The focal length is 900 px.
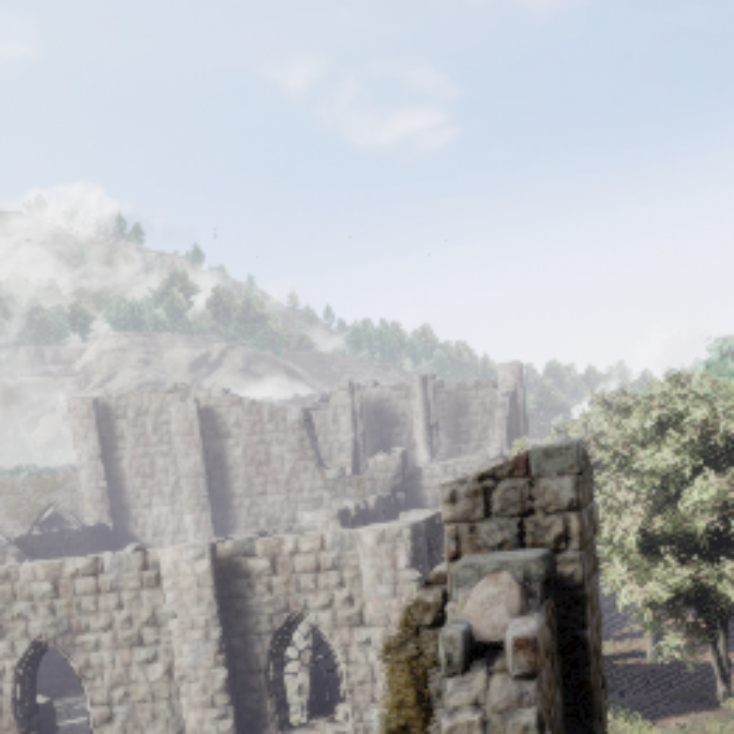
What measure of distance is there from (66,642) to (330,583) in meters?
7.10

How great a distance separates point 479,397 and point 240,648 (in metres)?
30.3

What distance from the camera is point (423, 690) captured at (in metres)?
8.57

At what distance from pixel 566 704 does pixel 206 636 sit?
621 inches

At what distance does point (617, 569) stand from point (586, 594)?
1173 cm

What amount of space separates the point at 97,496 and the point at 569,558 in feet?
133

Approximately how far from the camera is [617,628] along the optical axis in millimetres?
38439

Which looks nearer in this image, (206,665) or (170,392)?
(206,665)

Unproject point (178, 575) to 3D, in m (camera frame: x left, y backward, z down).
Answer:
(4.44, -22.45, 5.25)

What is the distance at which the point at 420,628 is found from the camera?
8.67 metres

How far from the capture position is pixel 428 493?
136ft

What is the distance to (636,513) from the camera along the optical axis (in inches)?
781

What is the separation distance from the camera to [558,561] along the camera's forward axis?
8031 mm

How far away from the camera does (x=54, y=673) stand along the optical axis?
3481 cm

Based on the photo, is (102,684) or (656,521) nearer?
(656,521)

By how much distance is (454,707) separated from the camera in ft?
21.1

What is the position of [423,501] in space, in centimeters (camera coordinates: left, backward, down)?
(-273, -4149, 651)

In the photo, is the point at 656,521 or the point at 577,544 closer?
the point at 577,544

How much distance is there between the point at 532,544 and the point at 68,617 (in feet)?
60.6

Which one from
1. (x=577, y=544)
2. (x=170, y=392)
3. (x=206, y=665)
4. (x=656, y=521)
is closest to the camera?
(x=577, y=544)

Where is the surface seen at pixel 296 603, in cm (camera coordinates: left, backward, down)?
(165, -2193, 591)

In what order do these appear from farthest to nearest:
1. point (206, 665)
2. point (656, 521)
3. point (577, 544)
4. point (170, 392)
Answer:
point (170, 392)
point (206, 665)
point (656, 521)
point (577, 544)

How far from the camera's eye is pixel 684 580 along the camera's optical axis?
732 inches
